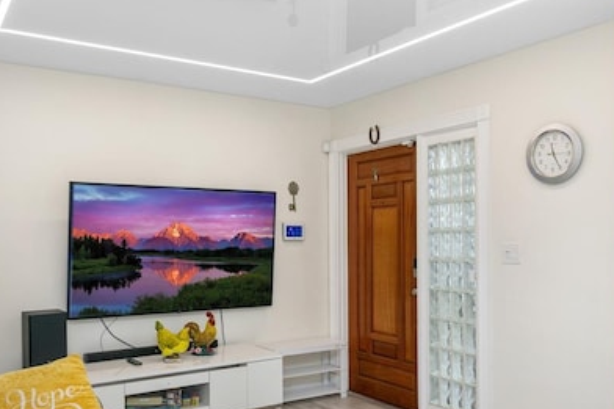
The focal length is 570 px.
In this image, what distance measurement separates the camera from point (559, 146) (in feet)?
11.5

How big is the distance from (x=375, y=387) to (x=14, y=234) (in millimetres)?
3091

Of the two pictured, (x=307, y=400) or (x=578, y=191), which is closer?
(x=578, y=191)

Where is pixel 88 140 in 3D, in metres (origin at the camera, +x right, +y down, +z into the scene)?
(-1.57, -0.46, 4.05)

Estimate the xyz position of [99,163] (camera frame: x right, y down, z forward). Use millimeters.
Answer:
(-1504, -292, 4080)

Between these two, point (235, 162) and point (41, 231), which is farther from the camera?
point (235, 162)

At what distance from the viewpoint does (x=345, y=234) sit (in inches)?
205

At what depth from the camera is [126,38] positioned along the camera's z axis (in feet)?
11.2

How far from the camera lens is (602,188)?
10.9 feet

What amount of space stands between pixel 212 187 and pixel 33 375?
2.38 meters

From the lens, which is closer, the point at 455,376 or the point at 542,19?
the point at 542,19

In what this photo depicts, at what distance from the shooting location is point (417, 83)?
4.48 m

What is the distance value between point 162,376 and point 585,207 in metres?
2.85

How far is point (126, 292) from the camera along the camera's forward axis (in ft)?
13.2

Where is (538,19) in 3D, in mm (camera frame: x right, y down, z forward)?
(1272, -1017, 3281)

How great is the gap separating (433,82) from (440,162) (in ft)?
1.96

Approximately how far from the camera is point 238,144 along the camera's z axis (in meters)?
4.78

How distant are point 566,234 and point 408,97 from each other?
5.45 ft

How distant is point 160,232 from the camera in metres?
4.19

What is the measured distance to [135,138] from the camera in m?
4.25

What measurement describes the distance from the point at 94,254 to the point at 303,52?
77.4 inches
